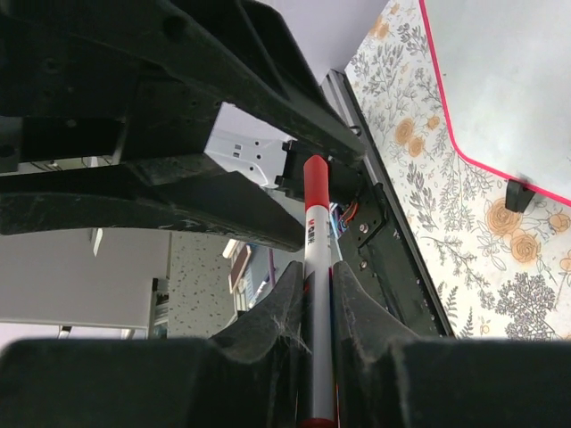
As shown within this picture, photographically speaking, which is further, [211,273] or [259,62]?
[211,273]

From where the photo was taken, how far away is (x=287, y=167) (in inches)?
20.98

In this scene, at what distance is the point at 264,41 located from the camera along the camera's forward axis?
0.551 ft

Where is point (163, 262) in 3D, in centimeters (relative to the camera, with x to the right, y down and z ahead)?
(-76.2, 30.8, 250.7)

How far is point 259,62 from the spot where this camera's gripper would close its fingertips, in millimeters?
81

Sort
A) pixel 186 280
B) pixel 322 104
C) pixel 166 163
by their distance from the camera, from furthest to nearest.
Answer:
pixel 186 280, pixel 166 163, pixel 322 104

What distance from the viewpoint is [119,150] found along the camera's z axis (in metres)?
0.174

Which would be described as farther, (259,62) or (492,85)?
(492,85)

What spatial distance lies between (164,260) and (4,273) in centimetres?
79.7

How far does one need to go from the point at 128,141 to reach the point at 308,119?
0.081m

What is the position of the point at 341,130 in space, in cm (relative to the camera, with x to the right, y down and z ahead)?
(2.2, -3.2, 14.7)

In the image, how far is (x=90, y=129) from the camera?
0.170m

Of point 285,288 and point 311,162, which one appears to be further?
point 311,162

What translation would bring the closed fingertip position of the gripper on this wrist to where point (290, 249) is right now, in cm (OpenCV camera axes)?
(-1.1, -0.4, 2.7)

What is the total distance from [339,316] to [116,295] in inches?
97.21

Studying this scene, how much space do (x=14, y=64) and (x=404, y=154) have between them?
48.5cm

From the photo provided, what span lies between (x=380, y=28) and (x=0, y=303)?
2275mm

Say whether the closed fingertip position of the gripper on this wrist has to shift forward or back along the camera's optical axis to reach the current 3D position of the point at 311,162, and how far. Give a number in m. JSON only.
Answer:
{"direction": "forward", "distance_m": 0.045}

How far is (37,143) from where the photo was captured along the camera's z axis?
160mm

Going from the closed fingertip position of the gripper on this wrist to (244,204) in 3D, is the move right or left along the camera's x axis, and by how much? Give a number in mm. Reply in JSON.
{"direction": "left", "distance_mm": 32}

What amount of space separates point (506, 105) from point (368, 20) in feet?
1.582

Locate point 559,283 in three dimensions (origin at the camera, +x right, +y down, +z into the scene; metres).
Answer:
(0.241, 0.062, 0.315)

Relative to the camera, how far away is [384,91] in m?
0.615

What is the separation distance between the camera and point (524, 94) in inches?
11.28

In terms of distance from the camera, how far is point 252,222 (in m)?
0.174

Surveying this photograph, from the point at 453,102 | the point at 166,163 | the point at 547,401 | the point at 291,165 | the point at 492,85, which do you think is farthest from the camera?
the point at 291,165

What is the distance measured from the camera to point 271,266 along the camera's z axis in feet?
2.810
